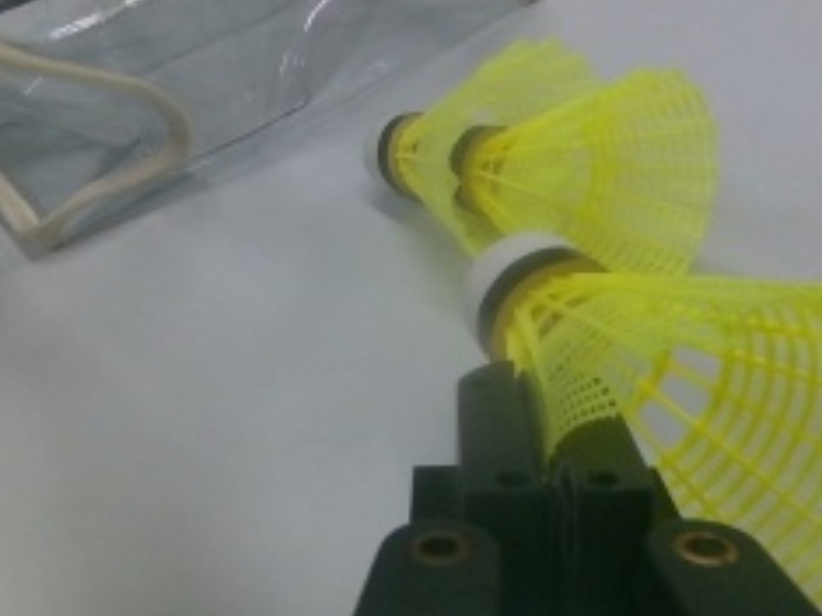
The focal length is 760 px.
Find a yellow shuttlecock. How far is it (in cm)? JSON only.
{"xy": [547, 152], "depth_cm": 20.3}
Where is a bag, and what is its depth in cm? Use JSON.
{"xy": [85, 71], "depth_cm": 23.5}
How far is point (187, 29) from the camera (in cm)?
39.1
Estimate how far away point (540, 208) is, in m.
0.209
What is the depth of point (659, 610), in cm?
6.7
